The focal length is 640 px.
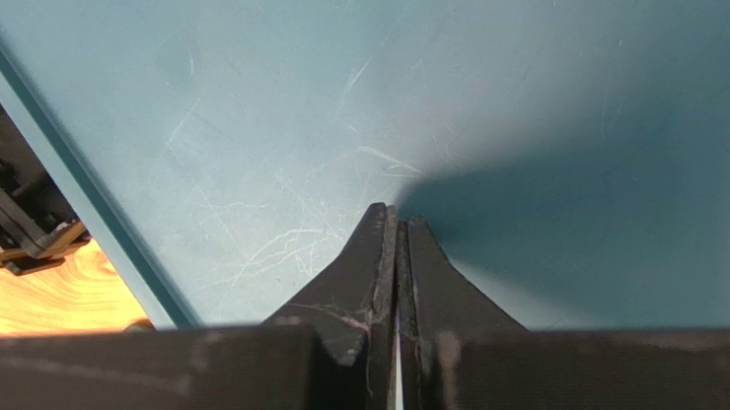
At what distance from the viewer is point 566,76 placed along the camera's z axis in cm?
13.3

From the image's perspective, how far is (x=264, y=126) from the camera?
6.87 inches

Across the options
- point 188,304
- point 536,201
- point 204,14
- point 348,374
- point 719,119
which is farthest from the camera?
point 188,304

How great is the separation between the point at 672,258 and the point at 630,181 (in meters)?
0.019

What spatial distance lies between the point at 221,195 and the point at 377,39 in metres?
0.068

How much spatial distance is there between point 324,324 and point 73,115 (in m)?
0.155

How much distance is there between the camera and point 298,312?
0.288 feet

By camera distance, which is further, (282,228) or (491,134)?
(282,228)

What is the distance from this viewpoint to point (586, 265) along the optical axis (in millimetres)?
144

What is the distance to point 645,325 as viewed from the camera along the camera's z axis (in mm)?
143

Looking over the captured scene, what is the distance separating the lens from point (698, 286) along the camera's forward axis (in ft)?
0.438

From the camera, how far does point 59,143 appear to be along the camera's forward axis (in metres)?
0.208

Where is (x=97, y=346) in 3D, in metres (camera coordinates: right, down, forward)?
(-0.014, 0.007, 0.036)

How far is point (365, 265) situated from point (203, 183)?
3.77 inches

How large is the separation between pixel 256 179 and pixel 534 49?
0.085 meters

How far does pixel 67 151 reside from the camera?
208 mm

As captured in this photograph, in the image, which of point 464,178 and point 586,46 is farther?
point 464,178

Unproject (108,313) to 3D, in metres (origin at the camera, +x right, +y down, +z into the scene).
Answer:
(-0.177, 0.074, 0.462)

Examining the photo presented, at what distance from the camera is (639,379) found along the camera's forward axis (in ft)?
0.107

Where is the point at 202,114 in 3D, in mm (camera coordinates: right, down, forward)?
(-46, -26, 183)

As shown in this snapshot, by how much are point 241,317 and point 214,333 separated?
16.5 cm

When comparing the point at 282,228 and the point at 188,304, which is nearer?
the point at 282,228

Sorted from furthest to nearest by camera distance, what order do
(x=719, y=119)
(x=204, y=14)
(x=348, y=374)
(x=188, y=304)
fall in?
(x=188, y=304) > (x=204, y=14) > (x=719, y=119) > (x=348, y=374)
